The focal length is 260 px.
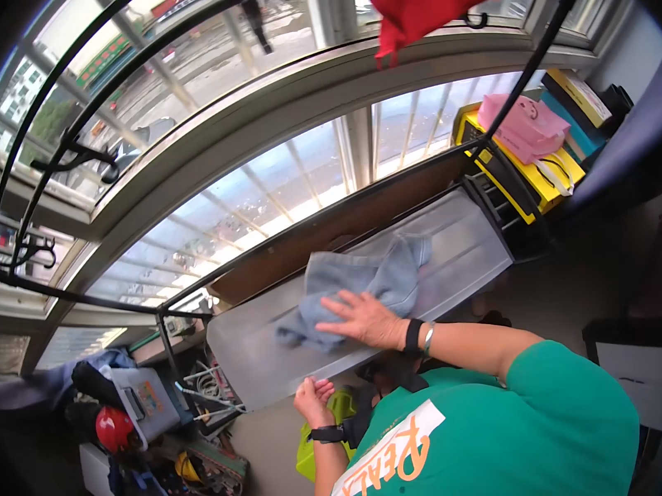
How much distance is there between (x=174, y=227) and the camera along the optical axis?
0.570 metres

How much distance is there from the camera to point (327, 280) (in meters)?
0.541

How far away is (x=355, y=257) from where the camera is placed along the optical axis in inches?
21.81

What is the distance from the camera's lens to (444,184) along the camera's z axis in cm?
62.7

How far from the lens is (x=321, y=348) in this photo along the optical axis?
1.604 feet

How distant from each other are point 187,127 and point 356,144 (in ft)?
1.211

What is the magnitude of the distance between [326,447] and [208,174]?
0.509m

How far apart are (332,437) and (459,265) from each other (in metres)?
0.486

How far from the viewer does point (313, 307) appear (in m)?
0.465

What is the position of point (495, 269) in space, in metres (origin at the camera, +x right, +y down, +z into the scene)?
(0.380, 0.046, 0.499)

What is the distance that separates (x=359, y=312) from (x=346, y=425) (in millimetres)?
229

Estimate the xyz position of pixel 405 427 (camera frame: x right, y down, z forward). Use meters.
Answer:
(0.079, 0.194, 0.217)

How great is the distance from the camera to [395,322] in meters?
0.421

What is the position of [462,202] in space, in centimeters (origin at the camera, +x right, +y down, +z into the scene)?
(32.7, -11.8, 57.1)

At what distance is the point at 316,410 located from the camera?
0.421m

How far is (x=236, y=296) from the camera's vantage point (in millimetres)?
680

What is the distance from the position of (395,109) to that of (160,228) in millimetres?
1413
